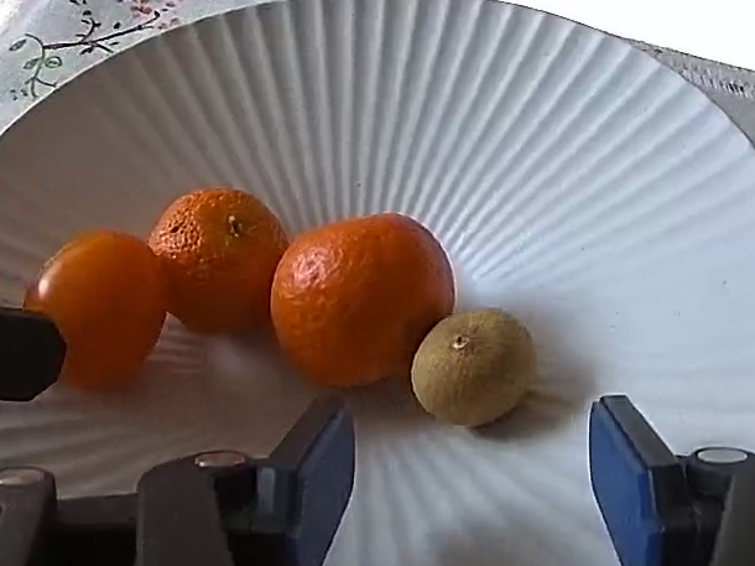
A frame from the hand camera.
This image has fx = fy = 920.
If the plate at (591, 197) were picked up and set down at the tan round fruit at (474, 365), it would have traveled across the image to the left.
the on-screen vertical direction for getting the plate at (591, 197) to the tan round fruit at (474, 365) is down
